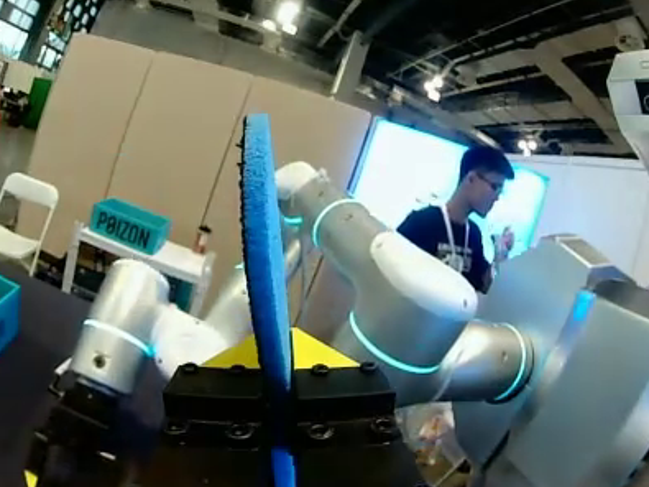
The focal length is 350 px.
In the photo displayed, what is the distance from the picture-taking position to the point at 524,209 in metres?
1.66

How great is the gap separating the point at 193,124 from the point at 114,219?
33.12 inches

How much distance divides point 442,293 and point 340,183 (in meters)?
1.89

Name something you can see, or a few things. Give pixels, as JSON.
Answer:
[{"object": "insole", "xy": [265, 287]}]

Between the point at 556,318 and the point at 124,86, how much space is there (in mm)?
2536

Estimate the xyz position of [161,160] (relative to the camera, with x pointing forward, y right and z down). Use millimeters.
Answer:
(2040, -1057, -526)

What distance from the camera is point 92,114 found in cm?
188.7

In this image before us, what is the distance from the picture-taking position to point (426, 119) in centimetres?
682.4

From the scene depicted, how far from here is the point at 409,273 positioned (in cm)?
35.1

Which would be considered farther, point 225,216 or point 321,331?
point 321,331

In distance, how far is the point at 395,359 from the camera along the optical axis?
347 millimetres

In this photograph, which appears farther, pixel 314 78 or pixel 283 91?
pixel 314 78

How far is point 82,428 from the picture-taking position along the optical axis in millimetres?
303

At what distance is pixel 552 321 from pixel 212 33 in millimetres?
7301

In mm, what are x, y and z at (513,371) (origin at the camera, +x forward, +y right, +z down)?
(423, 273, 188)

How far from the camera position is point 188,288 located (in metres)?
1.80

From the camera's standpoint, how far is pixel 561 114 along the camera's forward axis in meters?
4.94

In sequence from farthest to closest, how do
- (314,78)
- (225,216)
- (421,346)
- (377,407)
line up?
1. (314,78)
2. (225,216)
3. (421,346)
4. (377,407)
